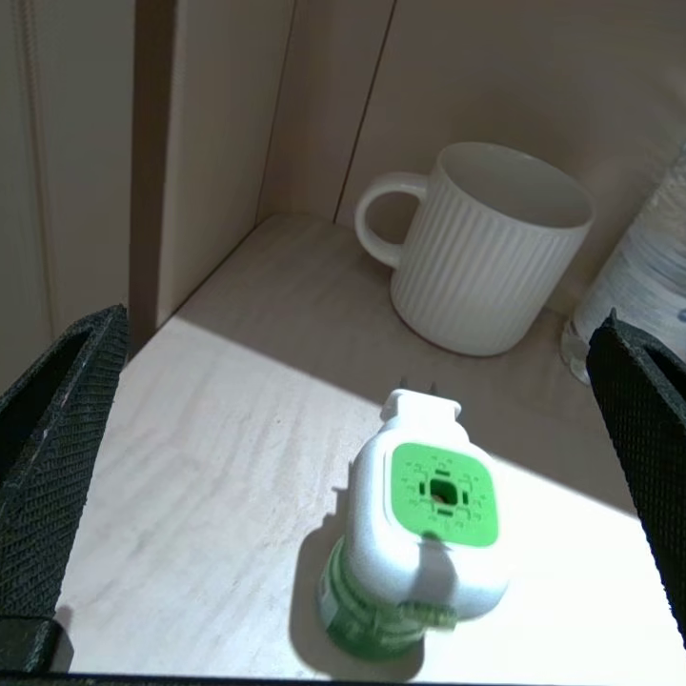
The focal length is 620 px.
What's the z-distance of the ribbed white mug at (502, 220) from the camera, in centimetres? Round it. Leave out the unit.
30
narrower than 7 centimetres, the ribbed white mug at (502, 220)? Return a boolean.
False
